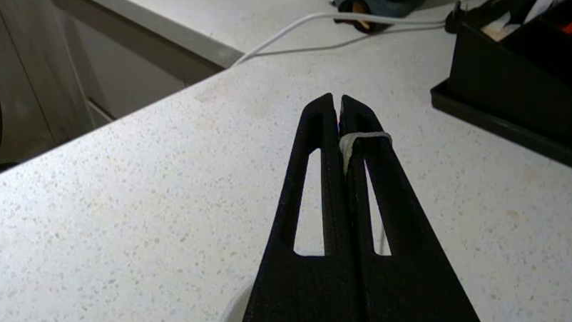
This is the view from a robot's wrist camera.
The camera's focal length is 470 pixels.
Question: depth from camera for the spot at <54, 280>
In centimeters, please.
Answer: approx. 32.9 cm

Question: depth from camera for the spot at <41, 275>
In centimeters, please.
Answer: approx. 33.3 cm

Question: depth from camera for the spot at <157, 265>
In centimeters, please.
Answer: approx. 33.5 cm

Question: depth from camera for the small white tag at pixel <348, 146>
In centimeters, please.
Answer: approx. 10.6 cm

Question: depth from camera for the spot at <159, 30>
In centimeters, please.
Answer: approx. 73.2 cm

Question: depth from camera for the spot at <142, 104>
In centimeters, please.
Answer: approx. 100.7 cm

